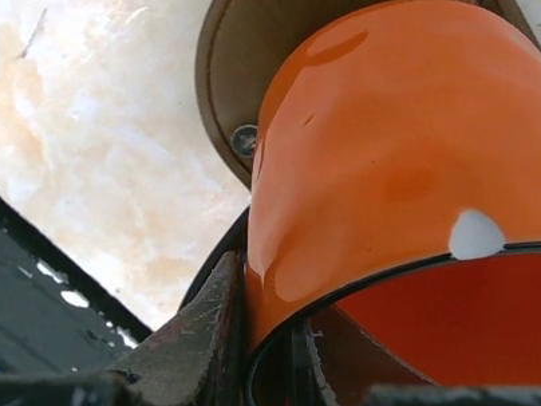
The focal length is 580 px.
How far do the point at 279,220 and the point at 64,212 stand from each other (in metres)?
0.152

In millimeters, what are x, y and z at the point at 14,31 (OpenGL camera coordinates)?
(-87, 58, -197)

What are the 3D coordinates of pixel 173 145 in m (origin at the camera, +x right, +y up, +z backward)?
(-0.036, 0.022, -0.218)

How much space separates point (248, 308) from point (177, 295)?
15.6 cm

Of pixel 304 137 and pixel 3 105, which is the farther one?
pixel 3 105

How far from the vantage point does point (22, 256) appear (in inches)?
9.54

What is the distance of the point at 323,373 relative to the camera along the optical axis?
2.99 inches

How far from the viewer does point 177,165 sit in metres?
0.222

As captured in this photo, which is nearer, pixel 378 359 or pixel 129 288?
pixel 378 359

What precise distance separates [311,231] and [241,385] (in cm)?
3.4

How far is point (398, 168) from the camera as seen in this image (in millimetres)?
95

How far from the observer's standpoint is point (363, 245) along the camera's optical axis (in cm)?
8.9

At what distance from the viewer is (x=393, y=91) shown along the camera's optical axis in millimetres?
109

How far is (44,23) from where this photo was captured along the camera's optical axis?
0.640ft

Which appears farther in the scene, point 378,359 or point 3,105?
point 3,105

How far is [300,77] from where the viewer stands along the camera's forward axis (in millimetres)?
133

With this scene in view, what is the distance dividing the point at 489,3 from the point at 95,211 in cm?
16.2

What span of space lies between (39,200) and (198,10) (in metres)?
0.100

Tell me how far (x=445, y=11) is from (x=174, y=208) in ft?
0.451

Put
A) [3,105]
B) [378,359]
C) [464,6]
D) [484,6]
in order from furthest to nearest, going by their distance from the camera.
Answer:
[3,105] → [484,6] → [464,6] → [378,359]

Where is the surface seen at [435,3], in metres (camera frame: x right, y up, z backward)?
(0.038, 0.046, -0.131)

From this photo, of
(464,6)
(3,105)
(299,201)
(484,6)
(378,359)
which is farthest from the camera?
(3,105)

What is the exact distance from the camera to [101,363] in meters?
0.272
